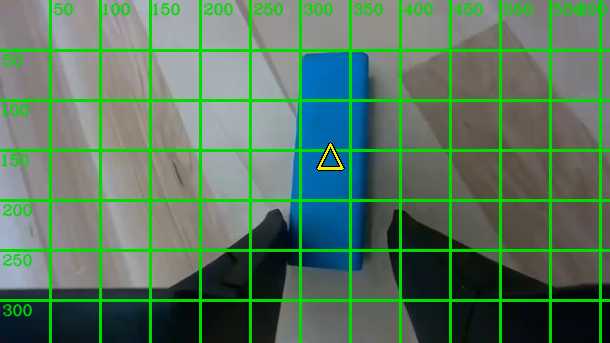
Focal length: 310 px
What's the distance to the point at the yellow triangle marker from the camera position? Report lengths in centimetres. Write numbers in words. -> Ten centimetres
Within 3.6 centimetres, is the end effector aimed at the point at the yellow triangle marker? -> Yep
